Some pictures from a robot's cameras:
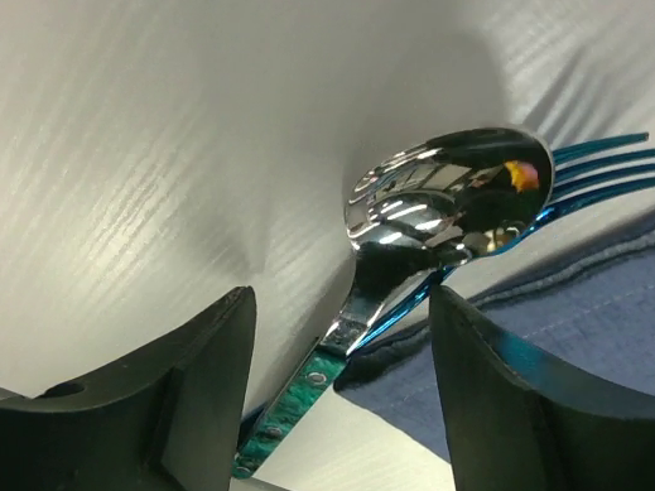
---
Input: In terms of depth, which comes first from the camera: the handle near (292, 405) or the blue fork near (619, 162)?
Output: That's the blue fork.
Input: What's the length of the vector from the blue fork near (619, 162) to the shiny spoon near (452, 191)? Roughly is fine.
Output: They're about 4 cm apart.
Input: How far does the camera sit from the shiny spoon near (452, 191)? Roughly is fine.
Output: 11 cm, roughly.
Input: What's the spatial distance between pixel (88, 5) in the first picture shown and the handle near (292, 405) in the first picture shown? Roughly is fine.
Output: The distance is about 15 cm.
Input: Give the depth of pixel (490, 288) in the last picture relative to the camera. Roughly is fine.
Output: 15 cm or so.
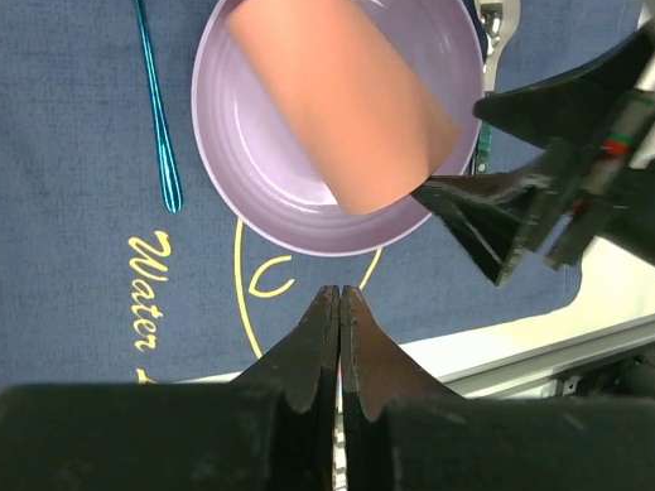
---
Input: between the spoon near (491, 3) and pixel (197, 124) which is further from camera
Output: My answer is the spoon near (491, 3).
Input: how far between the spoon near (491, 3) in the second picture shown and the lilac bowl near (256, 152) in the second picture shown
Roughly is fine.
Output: They're about 20 cm apart.
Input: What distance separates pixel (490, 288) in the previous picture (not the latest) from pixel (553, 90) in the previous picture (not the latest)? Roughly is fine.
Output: Around 6 cm, point to point.
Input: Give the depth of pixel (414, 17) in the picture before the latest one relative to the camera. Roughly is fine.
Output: Its depth is about 10 cm.
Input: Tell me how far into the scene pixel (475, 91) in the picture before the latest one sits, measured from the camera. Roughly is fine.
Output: 11 cm, roughly.
